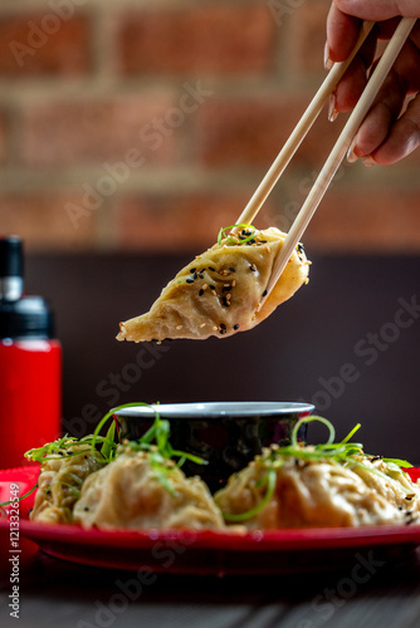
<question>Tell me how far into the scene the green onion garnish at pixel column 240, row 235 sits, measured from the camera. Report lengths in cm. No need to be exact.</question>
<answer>~67 centimetres</answer>
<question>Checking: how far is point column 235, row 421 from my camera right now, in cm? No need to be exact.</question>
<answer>~58 centimetres</answer>
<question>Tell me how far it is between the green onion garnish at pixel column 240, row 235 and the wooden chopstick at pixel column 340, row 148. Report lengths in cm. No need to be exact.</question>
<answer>~7 centimetres</answer>
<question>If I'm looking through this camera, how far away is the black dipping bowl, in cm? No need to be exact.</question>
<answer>~58 centimetres</answer>
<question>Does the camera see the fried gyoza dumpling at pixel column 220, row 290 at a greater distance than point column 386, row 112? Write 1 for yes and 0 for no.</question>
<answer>0</answer>
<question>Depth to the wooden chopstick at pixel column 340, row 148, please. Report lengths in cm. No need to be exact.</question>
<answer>~64 centimetres</answer>
